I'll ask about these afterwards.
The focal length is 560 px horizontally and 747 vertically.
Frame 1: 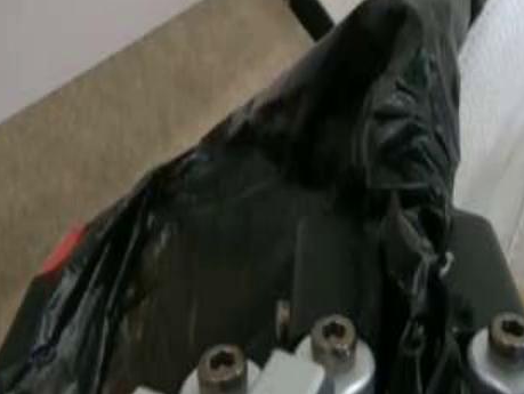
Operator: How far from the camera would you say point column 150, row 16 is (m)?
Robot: ~0.747 m
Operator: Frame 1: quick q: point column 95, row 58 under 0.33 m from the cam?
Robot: no
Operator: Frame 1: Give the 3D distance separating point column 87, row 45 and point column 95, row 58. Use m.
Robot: ~0.039 m
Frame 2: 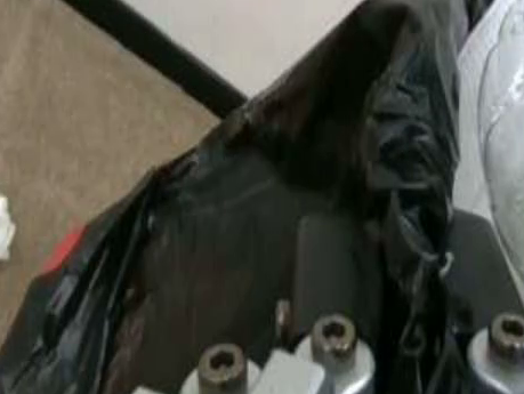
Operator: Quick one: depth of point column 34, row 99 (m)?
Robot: ~0.741 m
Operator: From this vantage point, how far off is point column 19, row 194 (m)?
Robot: ~0.668 m
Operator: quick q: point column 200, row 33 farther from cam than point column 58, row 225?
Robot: yes
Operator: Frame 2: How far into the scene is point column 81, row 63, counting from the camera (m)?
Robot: ~0.817 m
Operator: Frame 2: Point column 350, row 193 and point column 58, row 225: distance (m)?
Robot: ~0.625 m
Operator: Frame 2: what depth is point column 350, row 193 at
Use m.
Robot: ~0.108 m
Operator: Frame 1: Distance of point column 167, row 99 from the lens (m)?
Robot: ~0.745 m
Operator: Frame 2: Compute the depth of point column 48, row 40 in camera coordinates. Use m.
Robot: ~0.799 m
